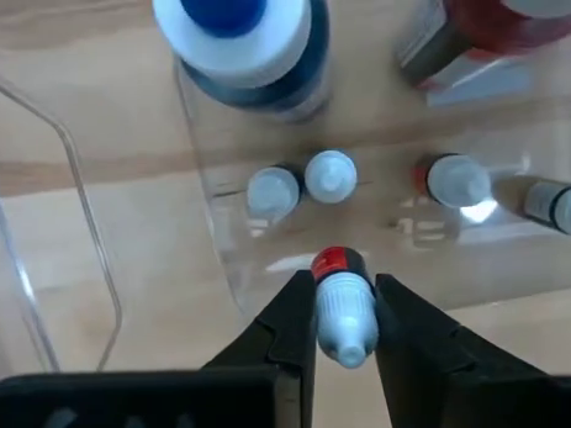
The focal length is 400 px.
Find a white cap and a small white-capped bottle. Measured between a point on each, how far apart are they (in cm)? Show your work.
White cap: pixel (332, 174), depth ≈ 12.7 cm
Small white-capped bottle: pixel (274, 190), depth ≈ 12.9 cm
Gap in the image plane ≈ 1.9 cm
Depth gap = 12.9 - 12.7 = 0.2 cm
Straight-line distance = √(gap in the image plane² + depth gap²) = √(1.9² + 0.2²) = 1.9 cm
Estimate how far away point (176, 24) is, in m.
0.07
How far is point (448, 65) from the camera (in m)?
0.11
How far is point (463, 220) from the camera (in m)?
0.17
